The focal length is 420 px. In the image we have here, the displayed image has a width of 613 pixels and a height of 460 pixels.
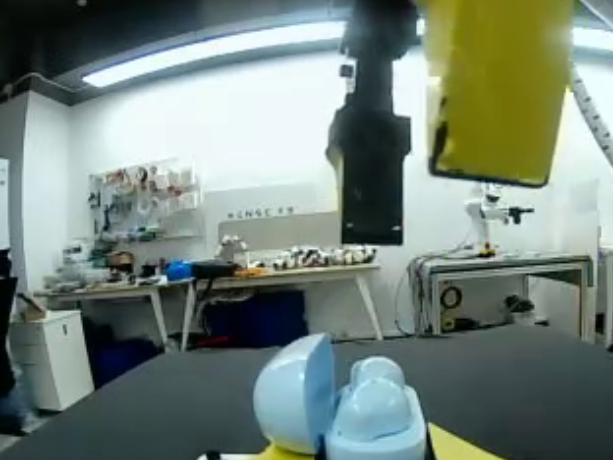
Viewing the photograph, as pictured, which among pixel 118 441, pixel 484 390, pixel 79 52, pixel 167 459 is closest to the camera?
pixel 167 459

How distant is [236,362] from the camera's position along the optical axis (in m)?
0.601

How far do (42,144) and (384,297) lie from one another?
333.2cm

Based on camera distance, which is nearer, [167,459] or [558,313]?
[167,459]

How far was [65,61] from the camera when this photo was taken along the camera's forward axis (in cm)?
308.0

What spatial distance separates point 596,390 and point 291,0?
10.446 ft

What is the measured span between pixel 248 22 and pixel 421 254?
2170 millimetres

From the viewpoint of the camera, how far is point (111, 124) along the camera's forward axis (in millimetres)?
3516

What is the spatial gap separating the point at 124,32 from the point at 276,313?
262.3cm

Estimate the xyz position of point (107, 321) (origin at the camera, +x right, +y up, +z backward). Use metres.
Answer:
(-1.693, -0.703, -3.126)

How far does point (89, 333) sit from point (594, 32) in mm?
4695

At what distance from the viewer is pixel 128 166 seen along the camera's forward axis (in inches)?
134.48

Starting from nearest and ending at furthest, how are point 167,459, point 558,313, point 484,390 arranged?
point 167,459 < point 484,390 < point 558,313

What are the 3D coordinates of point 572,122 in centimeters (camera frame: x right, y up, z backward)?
(209.1, 93.3, -277.4)

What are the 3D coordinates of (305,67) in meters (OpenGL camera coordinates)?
(-0.047, 1.335, -3.247)

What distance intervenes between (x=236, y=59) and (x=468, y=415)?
3.491m

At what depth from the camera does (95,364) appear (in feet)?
8.683

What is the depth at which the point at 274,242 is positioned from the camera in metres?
3.097

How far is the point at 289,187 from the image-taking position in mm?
3152

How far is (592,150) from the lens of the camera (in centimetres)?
272.2

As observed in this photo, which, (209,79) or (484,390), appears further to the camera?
(209,79)

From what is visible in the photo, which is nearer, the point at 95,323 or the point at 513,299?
the point at 513,299

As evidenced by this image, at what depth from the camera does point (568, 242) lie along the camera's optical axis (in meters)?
2.595
